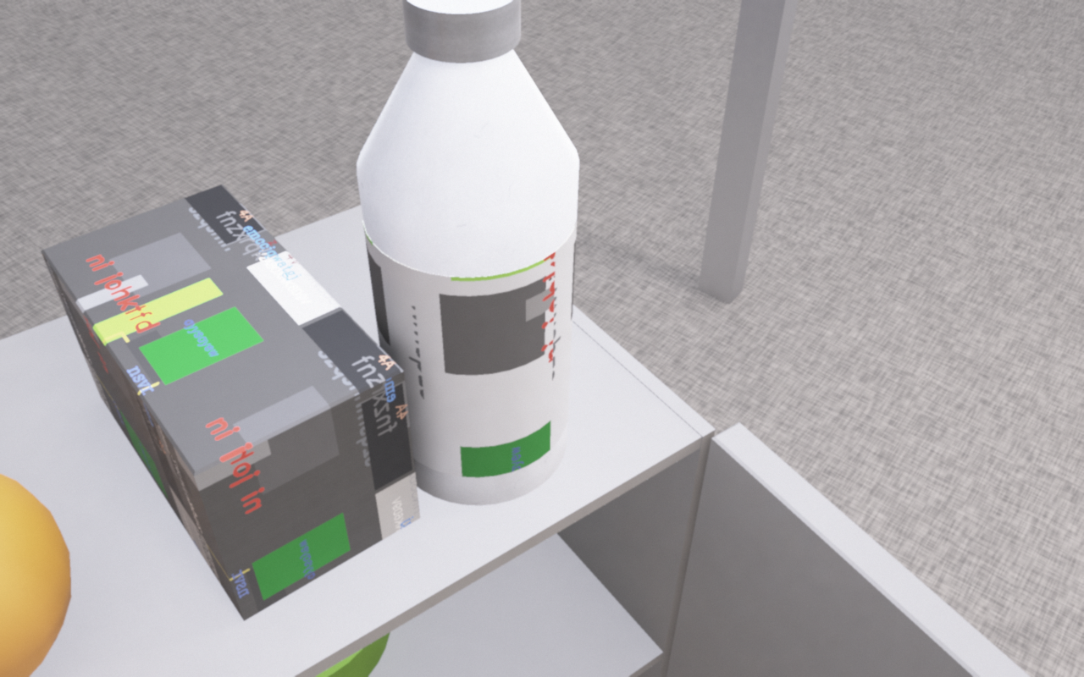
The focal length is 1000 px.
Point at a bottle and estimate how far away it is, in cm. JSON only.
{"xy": [473, 253], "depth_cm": 27.0}
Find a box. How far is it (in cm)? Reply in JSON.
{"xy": [241, 392], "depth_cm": 28.3}
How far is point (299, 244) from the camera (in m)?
0.449
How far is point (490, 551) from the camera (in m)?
0.329
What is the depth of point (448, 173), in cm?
26.0
